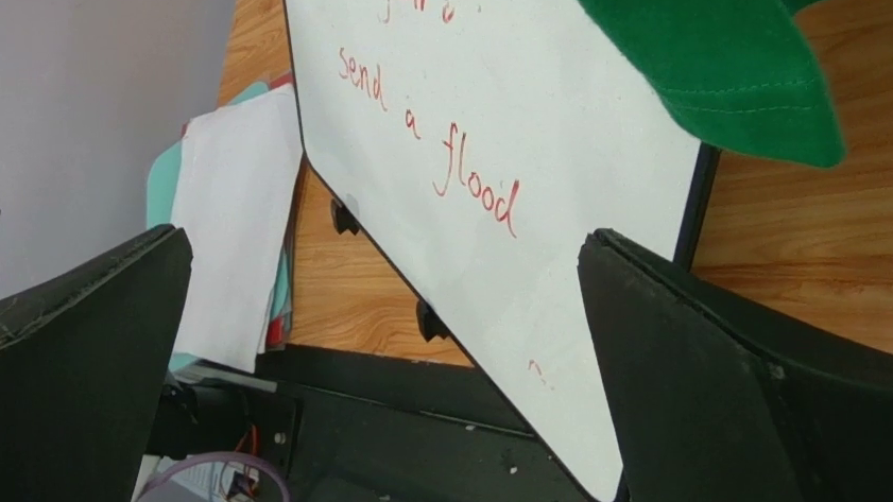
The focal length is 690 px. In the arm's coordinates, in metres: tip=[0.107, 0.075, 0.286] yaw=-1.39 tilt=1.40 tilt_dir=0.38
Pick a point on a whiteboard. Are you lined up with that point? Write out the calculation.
Whiteboard: pixel (495, 142)
Going straight down, the gripper lands at: (831, 357)
Error right in the image ≈ -0.090 m
Error up in the image ≈ 0.105 m
Image right, in the arm's axes = (cos(yaw), sin(yaw)) = (cos(-1.39), sin(-1.39)) = (0.180, -0.984)
Image up, in the arm's axes = (-sin(yaw), cos(yaw)) = (0.984, 0.180)
Move = error right × image right + error up × image up = -0.090 × (0.180, -0.984) + 0.105 × (0.984, 0.180) = (0.087, 0.107) m
Goal = tip + move = (0.107, 0.075) + (0.087, 0.107) = (0.194, 0.182) m
Length of the move = √(0.087² + 0.107²) = 0.138 m
Lined up (within 0.02 m)? 0.138 ≥ 0.02, so no
